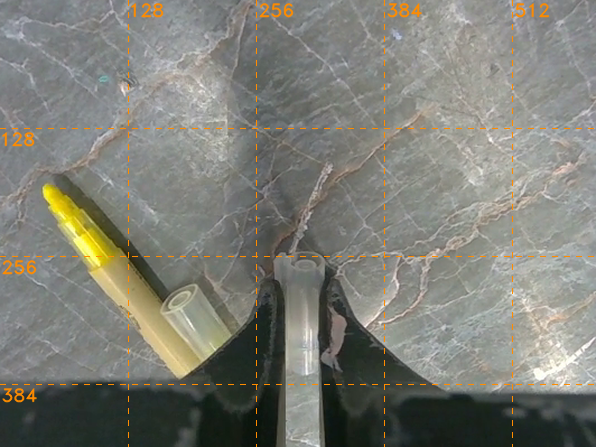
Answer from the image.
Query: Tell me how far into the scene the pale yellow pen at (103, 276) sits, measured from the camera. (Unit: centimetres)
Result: 13.9
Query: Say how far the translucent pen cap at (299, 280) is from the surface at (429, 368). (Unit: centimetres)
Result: 6.2
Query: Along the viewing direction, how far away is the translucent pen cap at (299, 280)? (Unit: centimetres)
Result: 13.5
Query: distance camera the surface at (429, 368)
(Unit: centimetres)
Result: 16.3
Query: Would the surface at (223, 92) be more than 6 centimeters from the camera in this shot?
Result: Yes.
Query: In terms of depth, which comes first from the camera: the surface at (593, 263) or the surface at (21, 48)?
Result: surface at (21, 48)
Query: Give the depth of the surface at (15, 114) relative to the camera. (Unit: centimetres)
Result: 12.7
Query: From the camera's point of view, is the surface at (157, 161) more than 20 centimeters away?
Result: No.
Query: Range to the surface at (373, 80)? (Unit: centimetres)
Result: 12.2
